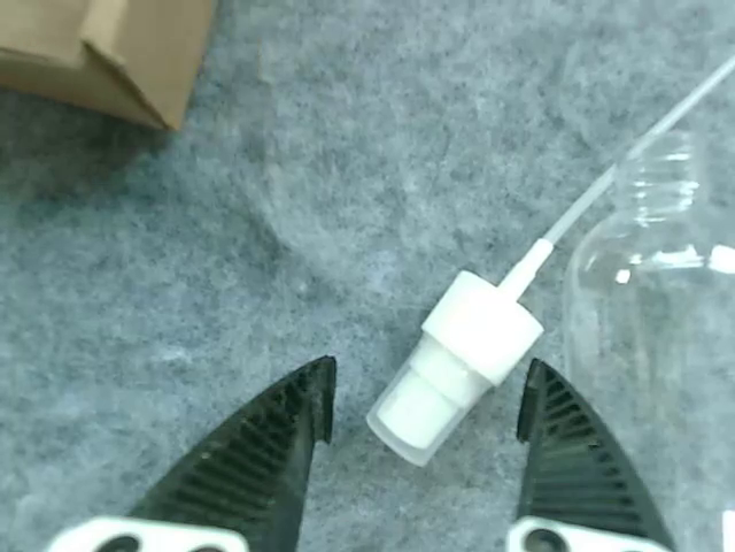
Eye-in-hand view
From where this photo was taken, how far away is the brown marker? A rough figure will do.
not in view
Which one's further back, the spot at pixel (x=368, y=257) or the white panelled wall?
white panelled wall not visible
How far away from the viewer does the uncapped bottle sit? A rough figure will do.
around 5 in
